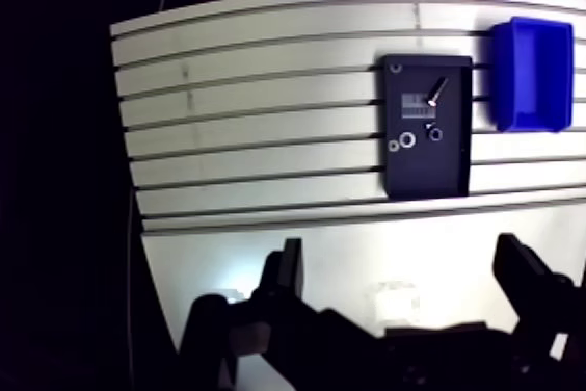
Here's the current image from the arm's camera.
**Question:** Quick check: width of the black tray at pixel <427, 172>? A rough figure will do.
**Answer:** 14 centimetres

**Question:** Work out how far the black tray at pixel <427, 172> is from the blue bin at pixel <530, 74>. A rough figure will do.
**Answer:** 23 centimetres

